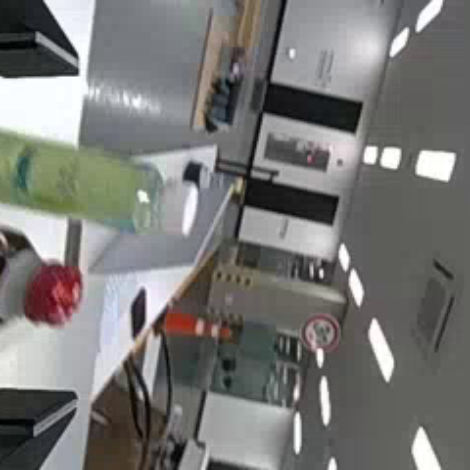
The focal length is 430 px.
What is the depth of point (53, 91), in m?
0.435
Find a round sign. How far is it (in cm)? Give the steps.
Position in the image: (322, 328)
Endpoints: (302, 332), (339, 332)
Span in pixels = 339 - 302 = 37 px
Actual span ≈ 43.7 cm
Distance from the camera = focal length * actual span / span in pixels = 430 * 43.7 / 37 = 507.9 cm
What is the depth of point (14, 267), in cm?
24.2
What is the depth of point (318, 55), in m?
10.587
